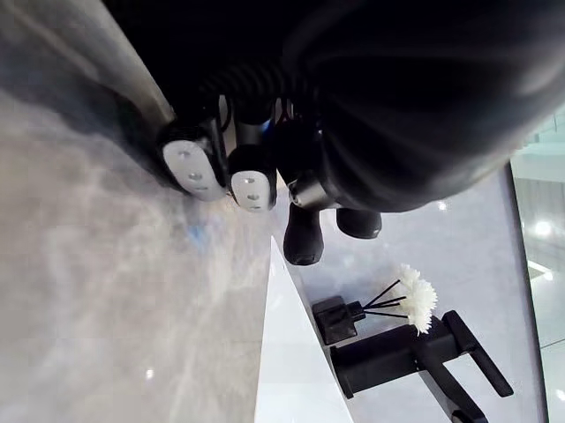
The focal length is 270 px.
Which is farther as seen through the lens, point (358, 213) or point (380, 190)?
point (358, 213)

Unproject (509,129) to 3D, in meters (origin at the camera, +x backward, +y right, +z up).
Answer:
(-0.052, 0.043, 0.019)

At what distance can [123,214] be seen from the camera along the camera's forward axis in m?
0.068

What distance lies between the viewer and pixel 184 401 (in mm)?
86

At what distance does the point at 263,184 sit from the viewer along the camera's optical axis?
9.2 cm

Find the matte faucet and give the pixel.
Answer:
(415, 353)

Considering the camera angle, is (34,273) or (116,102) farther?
(116,102)

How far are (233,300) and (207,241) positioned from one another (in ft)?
0.125

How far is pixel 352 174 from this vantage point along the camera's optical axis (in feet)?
0.235

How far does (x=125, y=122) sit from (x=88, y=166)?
2.5 centimetres

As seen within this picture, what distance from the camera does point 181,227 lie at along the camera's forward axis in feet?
0.318

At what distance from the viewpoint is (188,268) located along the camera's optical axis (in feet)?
0.327

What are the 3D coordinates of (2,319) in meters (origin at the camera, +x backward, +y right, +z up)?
(-0.036, -0.039, -0.013)

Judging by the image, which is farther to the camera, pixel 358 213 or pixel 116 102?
pixel 358 213

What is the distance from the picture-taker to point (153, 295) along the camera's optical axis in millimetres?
74

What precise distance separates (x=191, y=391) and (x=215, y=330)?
26 mm

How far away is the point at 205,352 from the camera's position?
10.4 centimetres

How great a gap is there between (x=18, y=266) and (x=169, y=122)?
6.0cm
